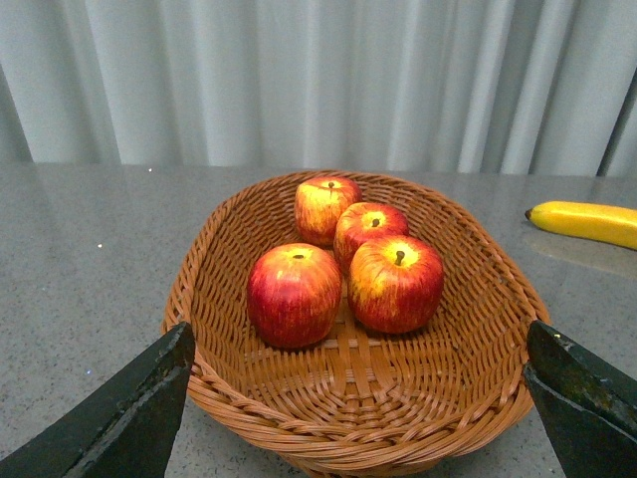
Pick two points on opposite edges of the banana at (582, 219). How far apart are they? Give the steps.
Real size ≈ 4.0 cm
Edges: (579, 236), (586, 203)
Size in the image = √((586 - 579)² + (236 - 203)²) = 34 px
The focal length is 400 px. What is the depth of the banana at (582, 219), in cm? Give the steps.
Distance = focal length × real size / size in the image = 400 × 4.0 / 34 = 47.1 cm
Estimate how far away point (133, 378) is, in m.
0.076
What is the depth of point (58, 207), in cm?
51.8
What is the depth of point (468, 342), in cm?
28.0
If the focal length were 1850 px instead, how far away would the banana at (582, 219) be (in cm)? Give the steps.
Distance = focal length × real size / size in the image = 1850 × 4.0 / 34 = 217.6 cm
